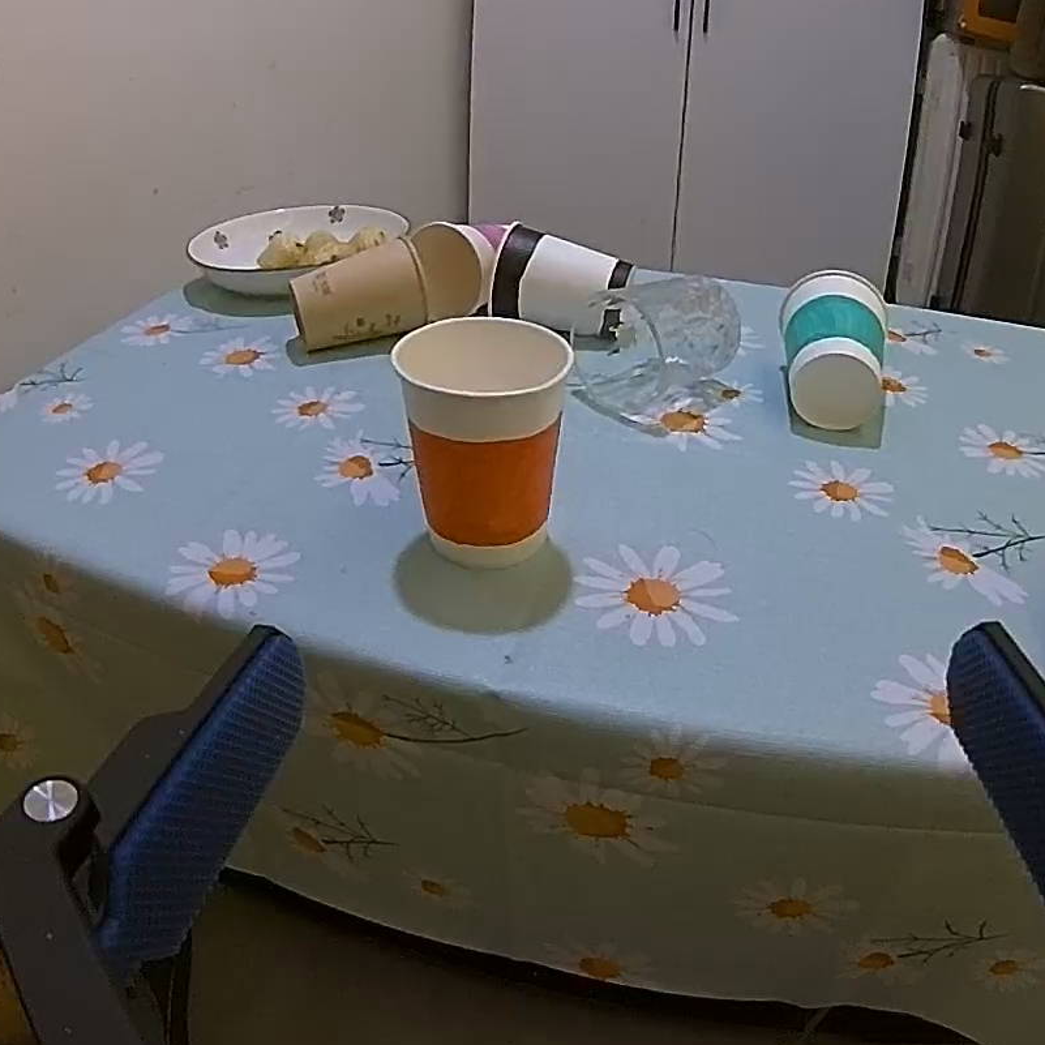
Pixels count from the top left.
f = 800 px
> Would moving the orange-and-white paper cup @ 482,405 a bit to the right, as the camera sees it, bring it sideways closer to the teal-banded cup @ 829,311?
Yes
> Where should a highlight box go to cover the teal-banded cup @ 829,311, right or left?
Right
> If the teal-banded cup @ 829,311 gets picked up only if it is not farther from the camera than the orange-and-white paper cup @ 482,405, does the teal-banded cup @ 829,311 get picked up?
No
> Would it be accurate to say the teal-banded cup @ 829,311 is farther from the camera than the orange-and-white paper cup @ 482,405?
Yes
